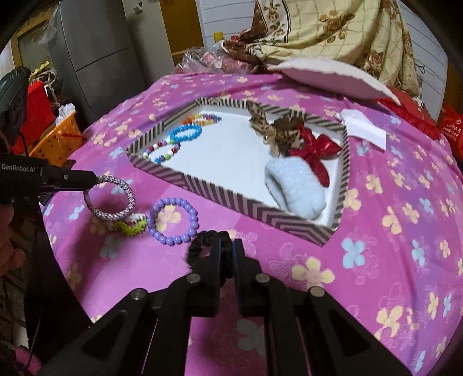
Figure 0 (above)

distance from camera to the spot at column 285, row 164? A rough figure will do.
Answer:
approx. 0.18 metres
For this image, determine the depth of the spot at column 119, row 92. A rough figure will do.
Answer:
approx. 1.04 metres
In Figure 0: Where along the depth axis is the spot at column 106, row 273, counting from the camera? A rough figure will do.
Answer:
approx. 0.17 metres
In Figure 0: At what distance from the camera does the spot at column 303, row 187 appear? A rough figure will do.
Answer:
approx. 0.17 metres
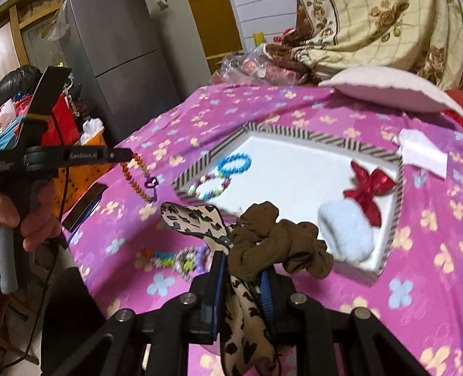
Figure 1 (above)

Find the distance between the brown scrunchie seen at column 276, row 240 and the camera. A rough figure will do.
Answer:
approx. 0.11 metres
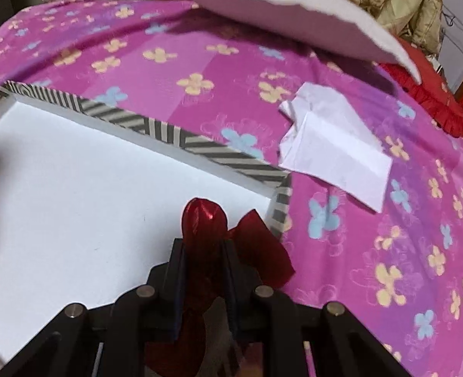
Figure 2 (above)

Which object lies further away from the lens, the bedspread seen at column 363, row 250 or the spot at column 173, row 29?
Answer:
the spot at column 173, row 29
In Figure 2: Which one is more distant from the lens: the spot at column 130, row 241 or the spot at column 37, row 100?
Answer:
the spot at column 37, row 100
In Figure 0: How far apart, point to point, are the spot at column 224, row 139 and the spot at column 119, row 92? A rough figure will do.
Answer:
approx. 1.32 metres
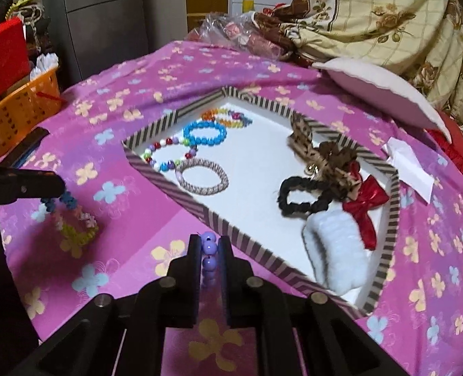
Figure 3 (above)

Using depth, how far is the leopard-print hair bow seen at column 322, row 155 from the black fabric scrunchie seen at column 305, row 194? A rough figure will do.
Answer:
approx. 0.07 metres
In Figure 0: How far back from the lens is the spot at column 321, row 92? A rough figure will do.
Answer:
approx. 0.45 metres
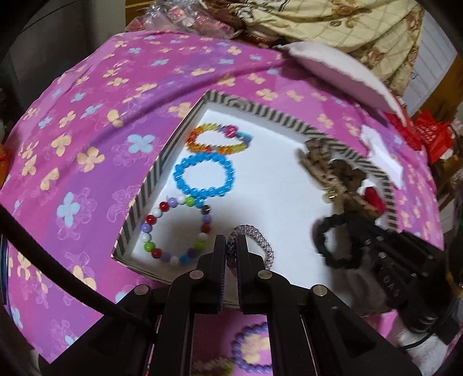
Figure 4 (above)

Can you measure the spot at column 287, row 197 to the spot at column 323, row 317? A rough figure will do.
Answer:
approx. 0.16 metres
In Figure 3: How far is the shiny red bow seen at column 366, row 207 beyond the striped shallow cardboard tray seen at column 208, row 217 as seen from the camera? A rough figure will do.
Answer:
approx. 0.03 metres
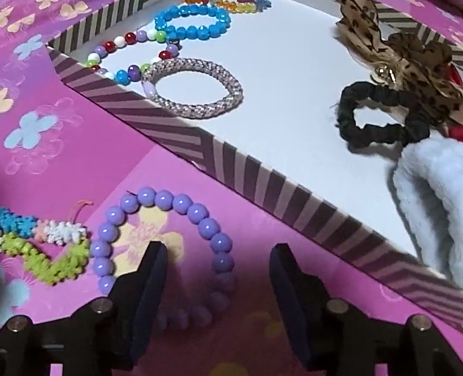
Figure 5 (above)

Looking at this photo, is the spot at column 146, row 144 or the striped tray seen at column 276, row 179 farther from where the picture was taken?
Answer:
the spot at column 146, row 144
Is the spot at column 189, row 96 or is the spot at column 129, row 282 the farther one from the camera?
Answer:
the spot at column 189, row 96
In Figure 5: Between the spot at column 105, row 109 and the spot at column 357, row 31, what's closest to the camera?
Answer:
the spot at column 105, row 109
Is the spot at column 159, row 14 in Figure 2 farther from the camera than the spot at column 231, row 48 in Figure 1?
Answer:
no
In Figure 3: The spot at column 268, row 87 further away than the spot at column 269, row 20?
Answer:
no
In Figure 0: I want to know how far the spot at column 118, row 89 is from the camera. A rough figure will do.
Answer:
approx. 1.01 metres
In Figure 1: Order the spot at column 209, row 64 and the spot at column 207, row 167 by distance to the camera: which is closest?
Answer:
the spot at column 207, row 167
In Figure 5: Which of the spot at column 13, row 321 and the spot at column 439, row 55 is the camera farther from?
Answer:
the spot at column 439, row 55
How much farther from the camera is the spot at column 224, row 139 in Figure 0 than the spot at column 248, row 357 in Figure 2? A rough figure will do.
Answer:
0.18 metres
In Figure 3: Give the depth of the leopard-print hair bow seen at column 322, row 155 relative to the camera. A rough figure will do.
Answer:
approx. 0.27 metres
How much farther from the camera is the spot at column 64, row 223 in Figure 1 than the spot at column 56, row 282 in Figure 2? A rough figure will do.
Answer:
0.30 metres
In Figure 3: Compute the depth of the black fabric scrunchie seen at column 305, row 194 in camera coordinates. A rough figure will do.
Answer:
approx. 0.25 metres
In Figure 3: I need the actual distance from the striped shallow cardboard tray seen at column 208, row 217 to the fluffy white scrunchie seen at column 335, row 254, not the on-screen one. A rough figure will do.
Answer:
approx. 0.12 metres
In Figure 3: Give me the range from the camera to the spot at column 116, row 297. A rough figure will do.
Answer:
approx. 0.15 metres
